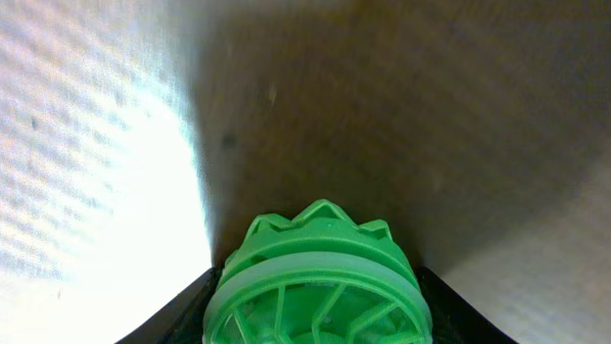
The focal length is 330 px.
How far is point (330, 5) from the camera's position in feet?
0.207

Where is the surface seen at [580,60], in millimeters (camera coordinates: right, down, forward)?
(57, -23, 67)

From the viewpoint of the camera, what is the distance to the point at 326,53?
0.067 metres

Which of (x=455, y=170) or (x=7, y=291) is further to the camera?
(x=7, y=291)

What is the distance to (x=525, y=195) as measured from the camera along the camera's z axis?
0.272ft

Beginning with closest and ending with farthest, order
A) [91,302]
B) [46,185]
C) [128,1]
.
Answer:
1. [128,1]
2. [46,185]
3. [91,302]

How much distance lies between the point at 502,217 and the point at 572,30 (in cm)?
4.6

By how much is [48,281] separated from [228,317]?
67mm

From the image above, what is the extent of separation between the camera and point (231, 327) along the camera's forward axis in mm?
73

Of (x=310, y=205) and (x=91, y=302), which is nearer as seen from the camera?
(x=310, y=205)

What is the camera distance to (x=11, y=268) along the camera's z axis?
0.098 metres

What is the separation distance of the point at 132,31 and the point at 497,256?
107mm

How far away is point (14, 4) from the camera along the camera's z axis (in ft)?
0.212

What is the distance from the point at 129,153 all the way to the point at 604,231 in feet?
0.411

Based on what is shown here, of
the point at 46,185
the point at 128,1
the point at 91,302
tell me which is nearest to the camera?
the point at 128,1

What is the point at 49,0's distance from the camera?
6.4 cm

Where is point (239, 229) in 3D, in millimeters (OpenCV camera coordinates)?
(-18, 15, 89)

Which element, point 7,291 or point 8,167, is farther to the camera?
point 7,291

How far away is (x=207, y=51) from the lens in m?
0.068

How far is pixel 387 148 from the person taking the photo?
77 mm

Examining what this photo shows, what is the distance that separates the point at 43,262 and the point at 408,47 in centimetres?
11.3

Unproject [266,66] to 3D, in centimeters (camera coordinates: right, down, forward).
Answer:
(-0.8, -2.2, 6.9)
